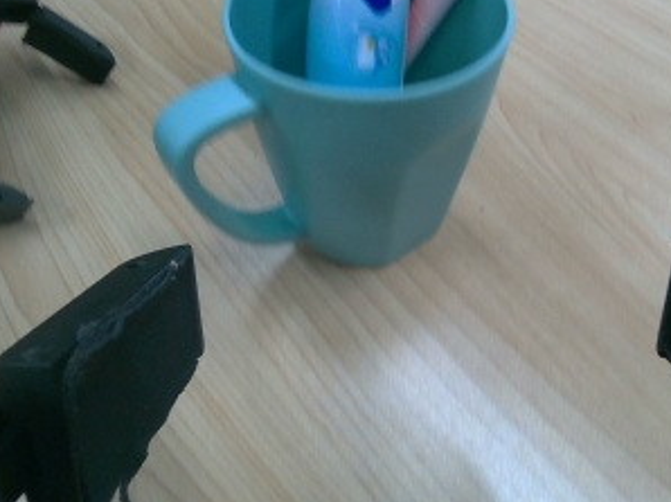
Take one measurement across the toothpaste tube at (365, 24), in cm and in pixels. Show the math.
Real span ≈ 3.1 cm
Edges: (308, 20), (405, 27)
Span in the image = sqrt((405 - 308)^2 + (27 - 20)^2) = 97 px
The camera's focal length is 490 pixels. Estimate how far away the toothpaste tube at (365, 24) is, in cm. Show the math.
Distance = focal length * real span / span in the image = 490 * 3.1 / 97 = 15.7 cm
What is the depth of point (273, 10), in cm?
17.0
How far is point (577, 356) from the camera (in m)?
0.192
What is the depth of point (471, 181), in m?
0.240
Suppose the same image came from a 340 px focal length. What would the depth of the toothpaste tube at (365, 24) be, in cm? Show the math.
Distance = focal length * real span / span in the image = 340 * 3.1 / 97 = 10.9 cm
